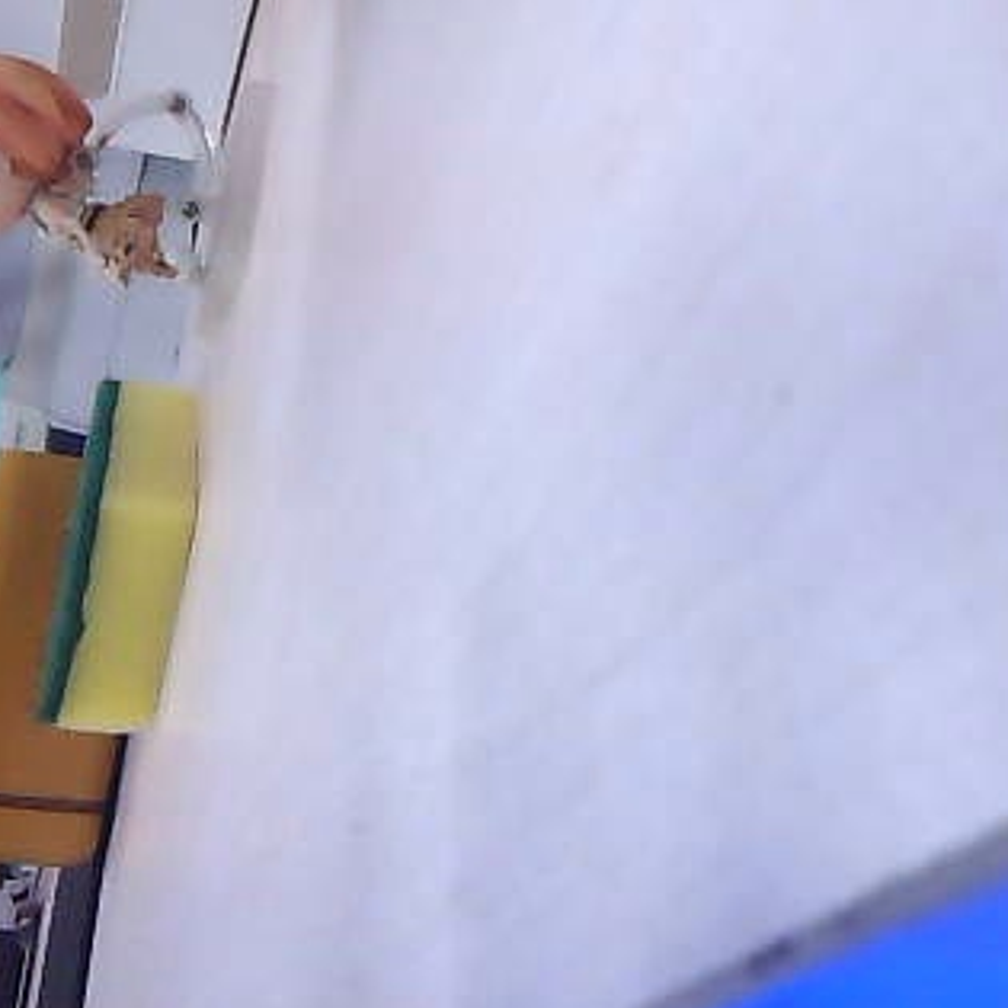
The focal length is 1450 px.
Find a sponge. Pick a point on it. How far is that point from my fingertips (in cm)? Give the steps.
Where the fingertips would meet: at (522, 866), depth ≈ 9.6 cm
Sponge: at (139, 488), depth ≈ 41.4 cm
Forward = object depth - fingertip depth = 41.4 - 9.6 = 31.8 cm
Right of the fingertips ≈ -13.8 cm
Down from the fingertips ≈ 1.6 cm
Distance = √(forward² + right² + down²) = √(31.8² + (-13.8)² + 1.6²) = 34.7 cm
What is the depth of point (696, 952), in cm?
7.3
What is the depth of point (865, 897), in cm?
6.1
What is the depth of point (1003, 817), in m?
0.05
